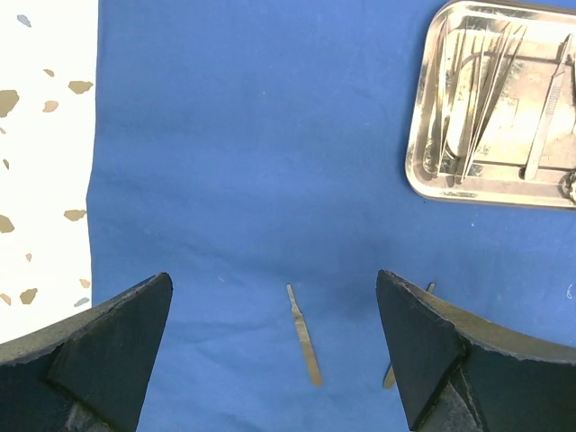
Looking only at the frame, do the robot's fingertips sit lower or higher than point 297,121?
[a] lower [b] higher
a
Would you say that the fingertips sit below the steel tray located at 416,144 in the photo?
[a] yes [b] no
a
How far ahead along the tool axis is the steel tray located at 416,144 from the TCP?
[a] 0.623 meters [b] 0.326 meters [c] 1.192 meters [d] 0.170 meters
d
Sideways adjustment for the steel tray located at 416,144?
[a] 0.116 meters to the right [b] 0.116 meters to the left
a
